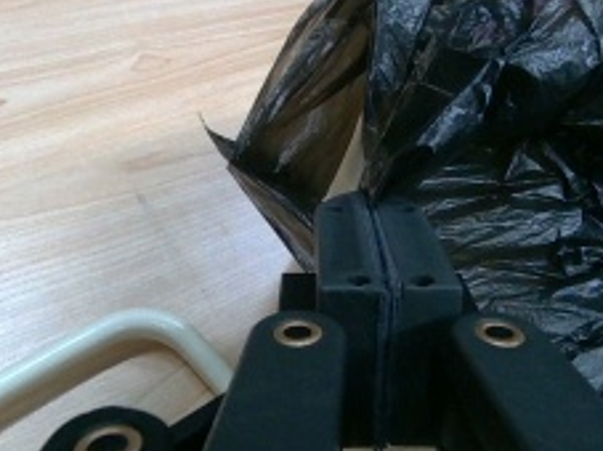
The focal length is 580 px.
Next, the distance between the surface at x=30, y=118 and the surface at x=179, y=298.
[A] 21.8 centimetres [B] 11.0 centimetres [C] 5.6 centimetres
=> [B]
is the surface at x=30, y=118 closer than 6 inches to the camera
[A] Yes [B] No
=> [B]
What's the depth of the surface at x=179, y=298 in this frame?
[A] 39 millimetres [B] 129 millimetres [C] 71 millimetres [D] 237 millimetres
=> [D]
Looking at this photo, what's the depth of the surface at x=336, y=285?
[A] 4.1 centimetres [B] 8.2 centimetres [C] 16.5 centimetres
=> [B]
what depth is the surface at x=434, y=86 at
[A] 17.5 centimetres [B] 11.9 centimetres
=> [B]
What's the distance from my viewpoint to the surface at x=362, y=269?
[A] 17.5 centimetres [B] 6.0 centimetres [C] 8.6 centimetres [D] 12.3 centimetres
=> [C]
